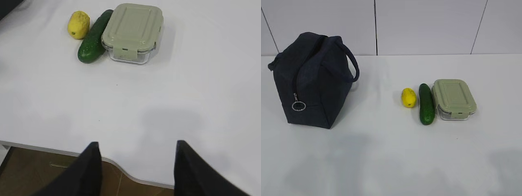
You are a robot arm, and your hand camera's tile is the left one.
In camera coordinates, the lemon at <78, 24> has a depth of four hundred ninety-eight millimetres.
In the wrist camera view, aligning the jaws with the lemon at <78, 24> takes a move of one hundred thirteen millimetres left and twenty-five millimetres up.
